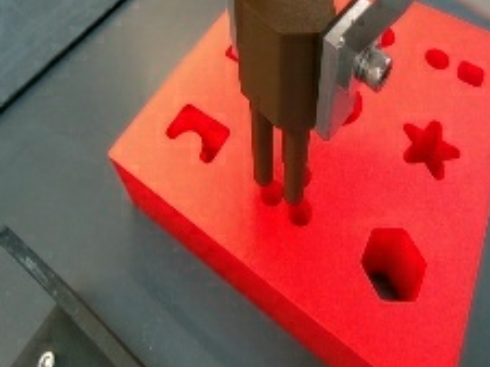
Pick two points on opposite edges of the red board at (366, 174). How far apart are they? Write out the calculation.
Actual size: about 23.8 cm
Edge pixels: (259, 305), (484, 32)
Size in pixels = sqrt((484 - 259)^2 + (305 - 32)^2) = 354 px
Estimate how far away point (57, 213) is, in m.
0.265
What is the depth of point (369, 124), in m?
0.233
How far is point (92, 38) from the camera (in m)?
0.365
